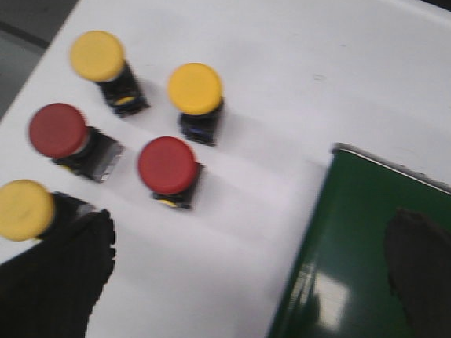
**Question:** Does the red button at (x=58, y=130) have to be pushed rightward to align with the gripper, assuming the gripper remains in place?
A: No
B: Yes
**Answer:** B

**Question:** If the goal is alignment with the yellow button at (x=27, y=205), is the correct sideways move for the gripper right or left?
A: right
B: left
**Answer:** B

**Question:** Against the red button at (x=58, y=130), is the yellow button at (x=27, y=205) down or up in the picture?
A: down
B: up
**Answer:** A

